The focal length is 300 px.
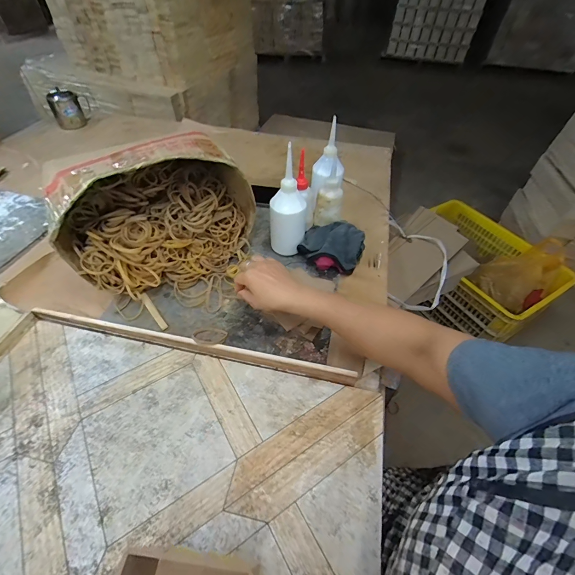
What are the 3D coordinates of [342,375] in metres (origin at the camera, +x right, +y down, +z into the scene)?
(0.081, 0.130, 0.450)

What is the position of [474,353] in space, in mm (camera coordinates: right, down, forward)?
(196, 70, 319)

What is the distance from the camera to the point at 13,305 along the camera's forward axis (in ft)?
1.783

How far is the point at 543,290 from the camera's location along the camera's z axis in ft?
3.657

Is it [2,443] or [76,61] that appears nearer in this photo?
[2,443]

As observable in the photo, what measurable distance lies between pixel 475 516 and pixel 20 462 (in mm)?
512

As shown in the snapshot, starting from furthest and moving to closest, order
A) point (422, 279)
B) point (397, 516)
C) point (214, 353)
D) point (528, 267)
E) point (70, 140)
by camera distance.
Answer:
point (528, 267) > point (70, 140) > point (422, 279) > point (214, 353) > point (397, 516)

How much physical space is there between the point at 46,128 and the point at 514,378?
4.677 ft

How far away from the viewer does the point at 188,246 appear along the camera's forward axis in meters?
0.581

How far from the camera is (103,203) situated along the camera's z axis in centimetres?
55.3

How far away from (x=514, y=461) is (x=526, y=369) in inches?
3.09

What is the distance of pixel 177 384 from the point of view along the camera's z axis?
45.9 cm

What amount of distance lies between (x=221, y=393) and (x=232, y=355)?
0.059m

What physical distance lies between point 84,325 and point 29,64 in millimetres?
2100

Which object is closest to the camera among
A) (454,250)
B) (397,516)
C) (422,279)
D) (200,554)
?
(200,554)

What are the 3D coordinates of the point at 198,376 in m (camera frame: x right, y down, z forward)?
(-0.137, 0.138, 0.468)

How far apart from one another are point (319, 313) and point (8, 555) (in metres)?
0.446

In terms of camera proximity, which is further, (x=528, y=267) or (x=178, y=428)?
(x=528, y=267)

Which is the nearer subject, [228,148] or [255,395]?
[255,395]

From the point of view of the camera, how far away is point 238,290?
1.613 feet

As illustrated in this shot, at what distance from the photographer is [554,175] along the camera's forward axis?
1.266 m

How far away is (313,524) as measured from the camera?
1.158 feet

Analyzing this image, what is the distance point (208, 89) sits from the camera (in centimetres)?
160.7
